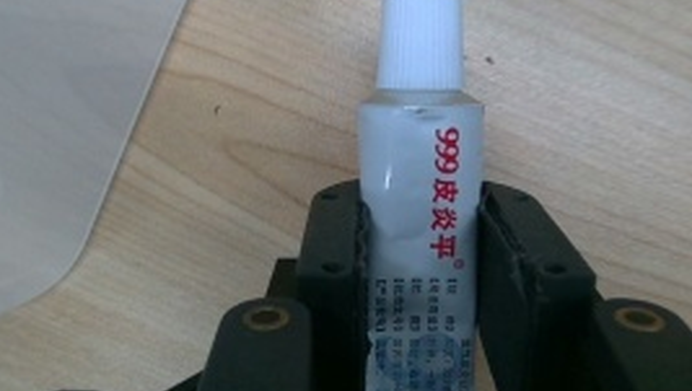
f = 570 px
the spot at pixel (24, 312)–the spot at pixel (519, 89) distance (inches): 5.0
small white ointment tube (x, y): (421, 231)
